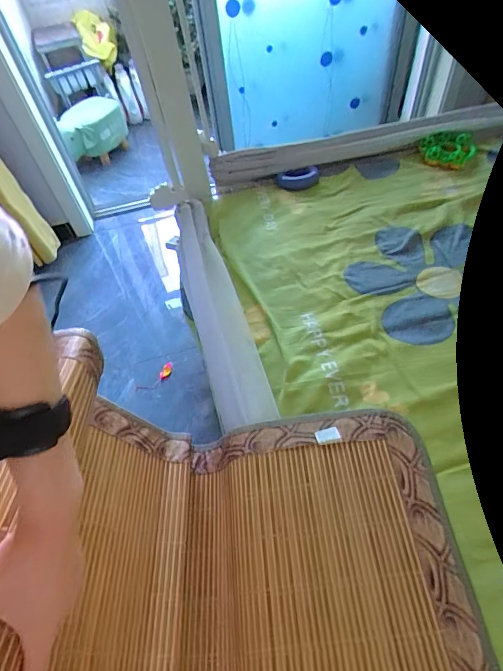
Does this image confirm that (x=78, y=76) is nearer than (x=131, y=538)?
No

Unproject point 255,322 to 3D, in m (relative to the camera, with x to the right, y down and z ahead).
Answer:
(0.009, -0.027, 0.826)

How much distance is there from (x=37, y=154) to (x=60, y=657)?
5.664 ft

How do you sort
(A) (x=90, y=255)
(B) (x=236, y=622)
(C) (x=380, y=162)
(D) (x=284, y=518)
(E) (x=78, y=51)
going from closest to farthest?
(B) (x=236, y=622)
(D) (x=284, y=518)
(C) (x=380, y=162)
(A) (x=90, y=255)
(E) (x=78, y=51)

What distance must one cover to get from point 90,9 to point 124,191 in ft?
3.56

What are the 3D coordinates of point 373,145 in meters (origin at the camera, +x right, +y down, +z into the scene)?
(0.348, -0.542, 1.114)

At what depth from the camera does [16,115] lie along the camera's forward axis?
4.857 feet

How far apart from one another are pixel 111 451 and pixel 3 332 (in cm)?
34.8

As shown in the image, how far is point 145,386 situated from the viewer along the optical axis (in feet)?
4.35

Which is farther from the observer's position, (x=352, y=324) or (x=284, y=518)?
(x=352, y=324)

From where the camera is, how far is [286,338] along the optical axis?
0.79 metres

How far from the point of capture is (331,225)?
0.98 metres

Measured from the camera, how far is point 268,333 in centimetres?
80.5

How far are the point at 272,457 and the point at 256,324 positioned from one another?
11.33 inches

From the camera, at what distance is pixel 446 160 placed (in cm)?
109.4

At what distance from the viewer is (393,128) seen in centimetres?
109.2

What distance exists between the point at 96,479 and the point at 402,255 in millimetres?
775

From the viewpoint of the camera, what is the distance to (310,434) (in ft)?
2.13

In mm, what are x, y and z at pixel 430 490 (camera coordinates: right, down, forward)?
(268, 233, 585)

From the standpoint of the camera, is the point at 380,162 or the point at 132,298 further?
the point at 132,298

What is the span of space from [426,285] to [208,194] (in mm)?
651

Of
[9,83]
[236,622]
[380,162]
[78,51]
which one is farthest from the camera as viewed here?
[78,51]

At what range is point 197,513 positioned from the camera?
0.62 metres
